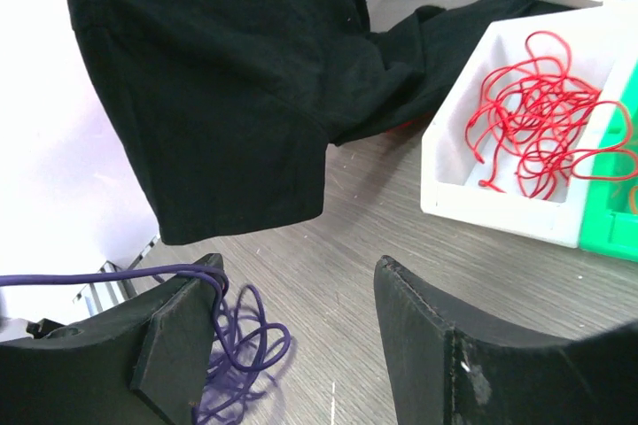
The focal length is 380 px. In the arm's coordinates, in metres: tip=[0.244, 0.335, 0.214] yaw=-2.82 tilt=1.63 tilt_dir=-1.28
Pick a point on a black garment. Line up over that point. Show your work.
Black garment: pixel (238, 83)
Where the gripper would land: (445, 404)
Offset right in the image ≈ -0.054 m
Offset up in the image ≈ 0.194 m
Image right, in the arm's axes = (cos(yaw), sin(yaw)) = (cos(-2.82), sin(-2.82)) = (-0.949, -0.316)
Image up, in the arm's axes = (-sin(yaw), cos(yaw)) = (0.316, -0.949)
Move = offset right × image right + offset up × image up = -0.054 × (-0.949, -0.316) + 0.194 × (0.316, -0.949) = (0.113, -0.167) m
Target = tip + move = (0.244, 0.335) + (0.113, -0.167) = (0.357, 0.168) m
Length of the move = √(0.113² + (-0.167)²) = 0.202 m
Already lined up (within 0.02 m)? 0.202 ≥ 0.02, so no
